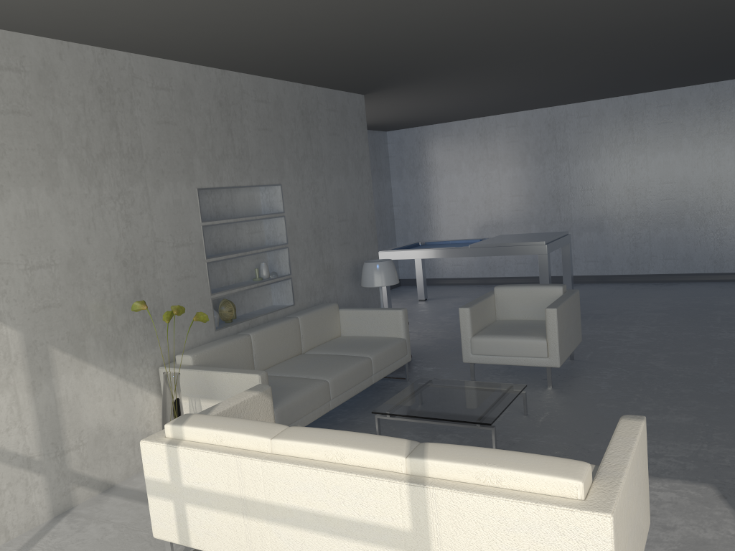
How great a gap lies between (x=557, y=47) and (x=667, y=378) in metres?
2.61

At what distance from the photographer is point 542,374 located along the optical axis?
4987mm

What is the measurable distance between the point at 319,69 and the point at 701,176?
5656mm

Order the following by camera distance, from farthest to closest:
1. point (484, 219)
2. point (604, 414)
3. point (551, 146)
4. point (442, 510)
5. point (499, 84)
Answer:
1. point (484, 219)
2. point (551, 146)
3. point (499, 84)
4. point (604, 414)
5. point (442, 510)

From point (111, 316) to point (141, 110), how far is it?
1269 millimetres

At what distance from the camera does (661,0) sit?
378 centimetres

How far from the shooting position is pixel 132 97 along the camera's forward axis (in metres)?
3.83

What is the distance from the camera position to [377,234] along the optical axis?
9837 mm

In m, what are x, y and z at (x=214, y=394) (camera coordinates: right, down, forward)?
(-0.90, 0.70, 3.73)

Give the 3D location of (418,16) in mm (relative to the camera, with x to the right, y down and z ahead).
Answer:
(289, -1479, 3639)

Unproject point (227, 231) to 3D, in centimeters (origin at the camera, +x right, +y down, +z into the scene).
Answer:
(-107, -34, 484)

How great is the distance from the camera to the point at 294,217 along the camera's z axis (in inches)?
206

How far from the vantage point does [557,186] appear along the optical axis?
8.99m

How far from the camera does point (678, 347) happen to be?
538cm

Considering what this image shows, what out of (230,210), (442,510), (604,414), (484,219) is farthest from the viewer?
(484,219)

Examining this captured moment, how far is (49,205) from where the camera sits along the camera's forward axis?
11.0 feet

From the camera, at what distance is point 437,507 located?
2.00 meters

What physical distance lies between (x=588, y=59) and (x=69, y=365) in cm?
472

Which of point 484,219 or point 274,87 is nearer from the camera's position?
point 274,87

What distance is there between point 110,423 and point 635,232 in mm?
7228

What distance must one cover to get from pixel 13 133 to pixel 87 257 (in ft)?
2.43

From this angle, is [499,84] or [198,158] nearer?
[198,158]

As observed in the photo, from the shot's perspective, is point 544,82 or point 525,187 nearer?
point 544,82
